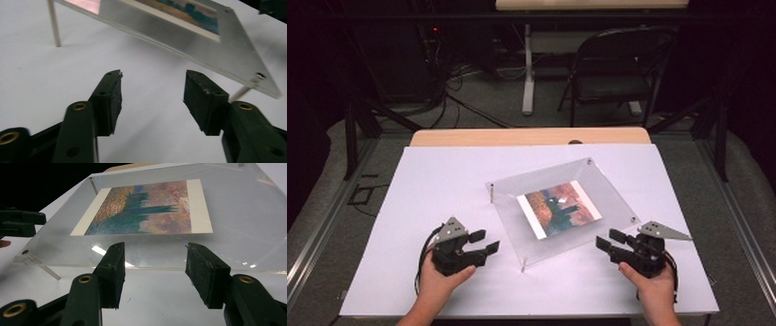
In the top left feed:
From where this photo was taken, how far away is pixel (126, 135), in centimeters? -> 14.3 centimeters
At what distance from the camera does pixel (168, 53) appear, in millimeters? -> 228 millimeters
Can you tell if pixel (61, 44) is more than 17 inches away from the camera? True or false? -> False
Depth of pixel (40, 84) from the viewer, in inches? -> 6.2 inches
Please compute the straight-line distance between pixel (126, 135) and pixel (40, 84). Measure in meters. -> 0.108 meters
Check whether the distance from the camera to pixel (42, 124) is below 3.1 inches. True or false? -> False
